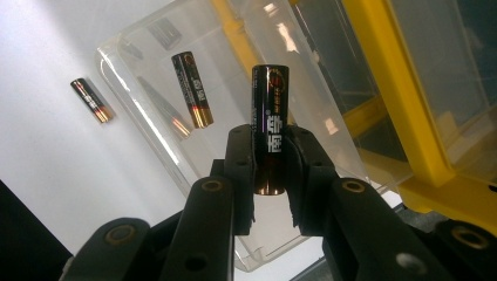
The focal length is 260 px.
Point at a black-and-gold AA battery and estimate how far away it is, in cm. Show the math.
Position in the image: (183, 61)
Edges: (180, 53), (205, 126)
Size in pixels = √((205 - 180)² + (126 - 53)²) = 77 px
Real size ≈ 4.9 cm
Distance = focal length · real size / size in pixels = 260 · 4.9 / 77 = 16.5 cm
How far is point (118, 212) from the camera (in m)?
0.30
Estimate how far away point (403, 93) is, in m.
0.10
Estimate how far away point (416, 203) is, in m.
0.12
